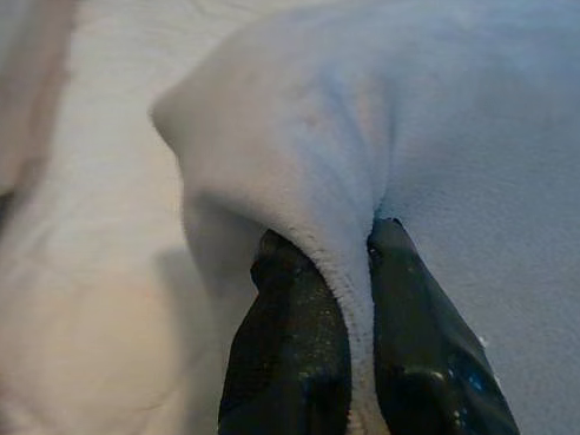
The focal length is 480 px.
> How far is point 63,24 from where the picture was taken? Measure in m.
0.852 m
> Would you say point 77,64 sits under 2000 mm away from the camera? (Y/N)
Y
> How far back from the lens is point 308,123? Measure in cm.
9.1 cm
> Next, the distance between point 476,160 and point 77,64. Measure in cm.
76.5 cm
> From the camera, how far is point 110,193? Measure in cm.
48.0 cm
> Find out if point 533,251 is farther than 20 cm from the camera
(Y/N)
N
